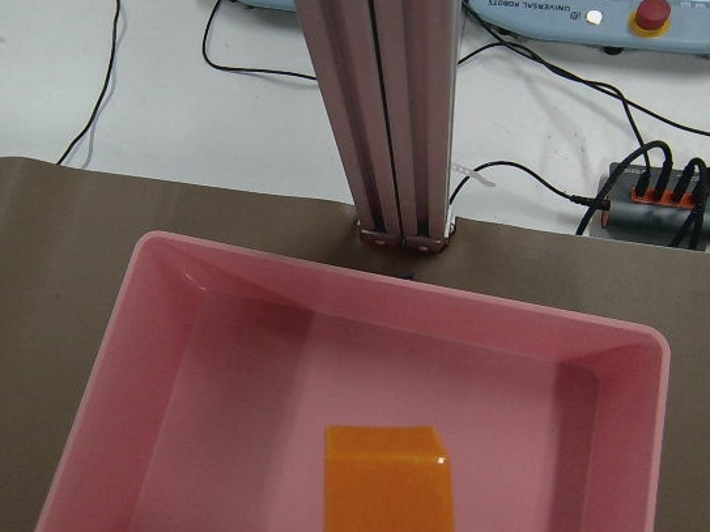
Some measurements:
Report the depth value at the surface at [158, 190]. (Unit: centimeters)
51.5
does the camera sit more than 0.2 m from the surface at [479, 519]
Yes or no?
yes
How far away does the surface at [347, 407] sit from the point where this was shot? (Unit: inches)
17.2
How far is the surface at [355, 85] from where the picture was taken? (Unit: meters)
0.280
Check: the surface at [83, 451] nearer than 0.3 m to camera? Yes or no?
no
